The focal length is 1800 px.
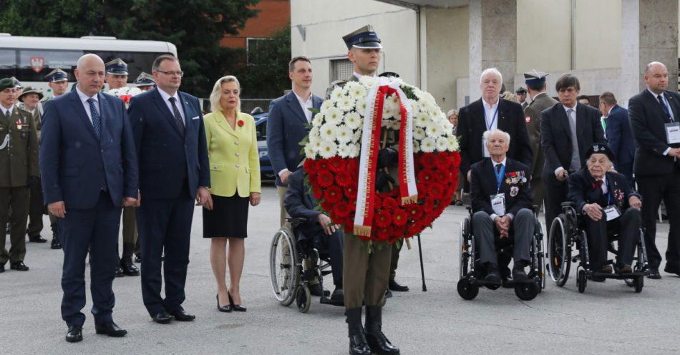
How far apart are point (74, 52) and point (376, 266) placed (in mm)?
45496

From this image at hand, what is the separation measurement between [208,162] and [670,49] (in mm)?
21458

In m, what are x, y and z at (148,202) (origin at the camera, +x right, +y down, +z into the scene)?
(-1.53, 0.20, 14.34)

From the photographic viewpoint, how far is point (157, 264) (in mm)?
14458

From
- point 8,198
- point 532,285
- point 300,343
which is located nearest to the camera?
point 300,343

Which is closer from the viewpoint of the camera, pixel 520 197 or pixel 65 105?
pixel 65 105

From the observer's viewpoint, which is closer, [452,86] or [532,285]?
[532,285]

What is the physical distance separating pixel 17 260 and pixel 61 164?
7792 mm

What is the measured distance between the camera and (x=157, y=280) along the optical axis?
14.4m

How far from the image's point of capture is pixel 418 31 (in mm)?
51376

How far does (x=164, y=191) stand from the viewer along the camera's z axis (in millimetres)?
14273

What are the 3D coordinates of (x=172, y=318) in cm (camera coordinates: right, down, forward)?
(-136, 115, 1467)

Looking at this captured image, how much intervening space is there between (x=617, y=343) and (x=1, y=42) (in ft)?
145

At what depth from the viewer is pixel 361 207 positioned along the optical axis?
11586 millimetres

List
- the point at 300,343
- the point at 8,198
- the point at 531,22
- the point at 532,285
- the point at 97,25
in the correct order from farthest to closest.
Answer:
the point at 97,25 → the point at 531,22 → the point at 8,198 → the point at 532,285 → the point at 300,343

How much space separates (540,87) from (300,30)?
127 ft

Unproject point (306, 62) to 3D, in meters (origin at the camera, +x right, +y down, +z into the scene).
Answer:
(-0.31, -1.05, 16.48)

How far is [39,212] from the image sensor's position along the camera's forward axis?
25.5 metres

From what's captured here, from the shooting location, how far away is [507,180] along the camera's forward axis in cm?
1666

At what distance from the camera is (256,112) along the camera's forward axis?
51672mm

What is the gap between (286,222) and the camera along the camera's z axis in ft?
52.1

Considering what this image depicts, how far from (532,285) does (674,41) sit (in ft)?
64.8

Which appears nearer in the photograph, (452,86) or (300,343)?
(300,343)
